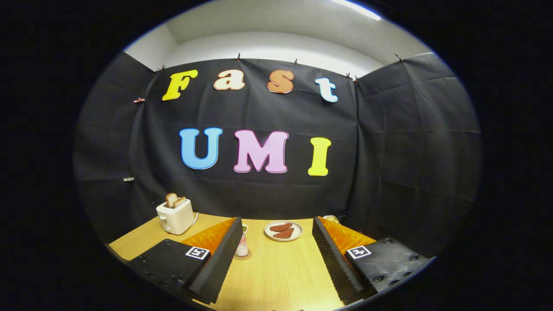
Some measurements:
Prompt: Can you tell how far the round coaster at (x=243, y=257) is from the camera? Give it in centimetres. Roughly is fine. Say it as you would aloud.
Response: Forty-one centimetres

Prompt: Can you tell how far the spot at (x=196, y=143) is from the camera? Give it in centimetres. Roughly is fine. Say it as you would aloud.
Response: Eighty-three centimetres

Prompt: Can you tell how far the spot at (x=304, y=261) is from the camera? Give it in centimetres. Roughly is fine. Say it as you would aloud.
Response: Forty-two centimetres

